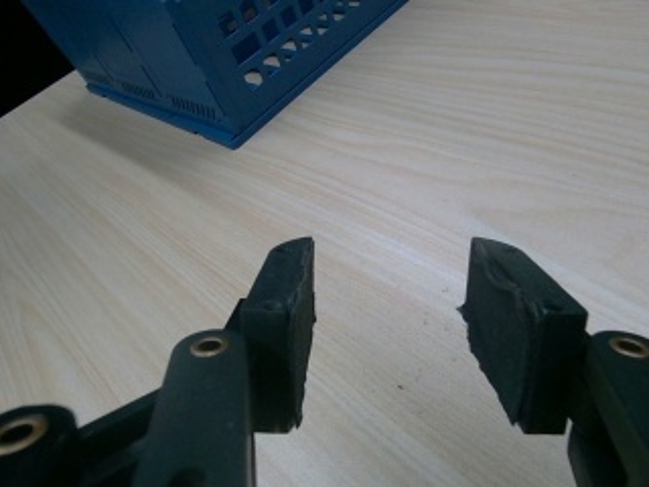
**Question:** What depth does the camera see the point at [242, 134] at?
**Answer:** 294 mm

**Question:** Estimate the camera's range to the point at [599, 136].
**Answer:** 204 mm

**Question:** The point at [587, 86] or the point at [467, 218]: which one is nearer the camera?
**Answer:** The point at [467, 218]

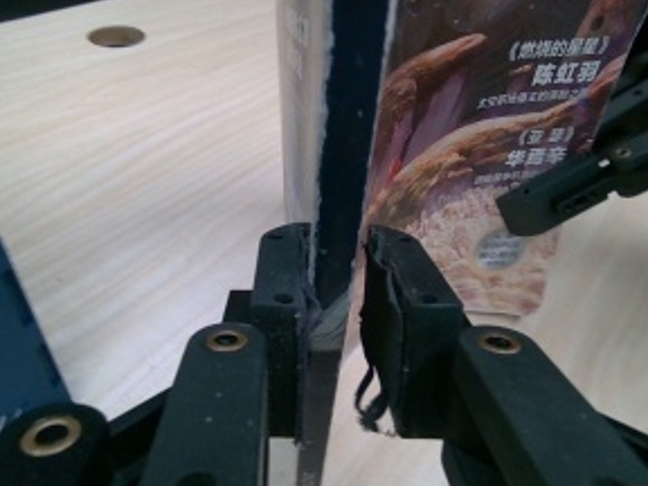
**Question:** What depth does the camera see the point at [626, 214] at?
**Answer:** 326 mm

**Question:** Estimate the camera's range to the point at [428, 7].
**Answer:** 150 mm

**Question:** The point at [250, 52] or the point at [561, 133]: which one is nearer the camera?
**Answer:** The point at [561, 133]

